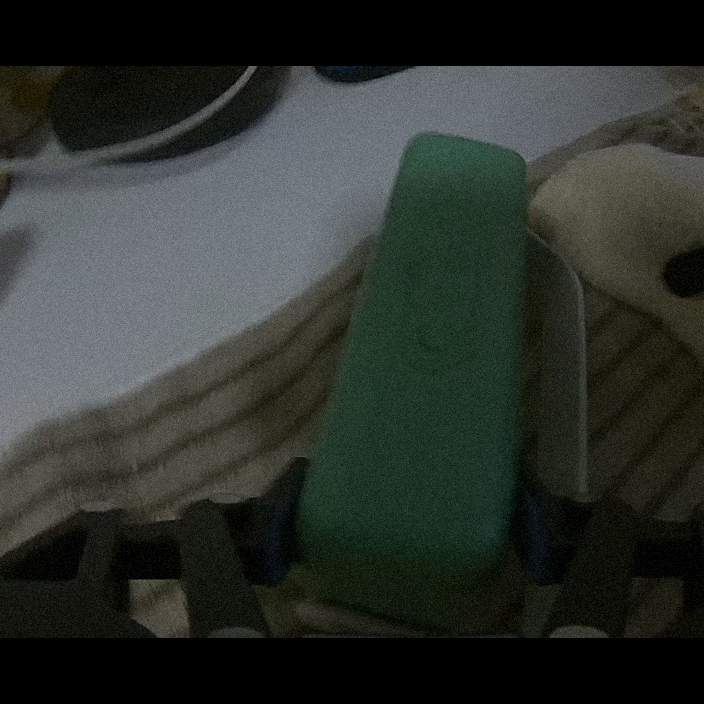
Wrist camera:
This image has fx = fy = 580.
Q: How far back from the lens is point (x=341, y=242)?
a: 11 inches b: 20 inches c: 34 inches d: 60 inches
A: a
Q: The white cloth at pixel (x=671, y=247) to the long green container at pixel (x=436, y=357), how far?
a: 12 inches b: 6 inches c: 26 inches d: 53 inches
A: b
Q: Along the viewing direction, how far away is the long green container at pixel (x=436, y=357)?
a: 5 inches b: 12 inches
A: a
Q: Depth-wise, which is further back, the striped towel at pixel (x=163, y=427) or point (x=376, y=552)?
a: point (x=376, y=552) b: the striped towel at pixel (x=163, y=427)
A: b
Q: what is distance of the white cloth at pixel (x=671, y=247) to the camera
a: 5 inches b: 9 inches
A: b
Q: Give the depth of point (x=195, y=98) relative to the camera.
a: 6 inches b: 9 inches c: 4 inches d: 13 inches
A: d
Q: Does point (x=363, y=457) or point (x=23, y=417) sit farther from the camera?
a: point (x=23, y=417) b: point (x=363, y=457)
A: a
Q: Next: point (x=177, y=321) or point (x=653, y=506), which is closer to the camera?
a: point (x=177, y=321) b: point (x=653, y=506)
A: b
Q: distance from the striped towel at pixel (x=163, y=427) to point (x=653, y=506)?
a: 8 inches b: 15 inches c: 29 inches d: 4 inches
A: a
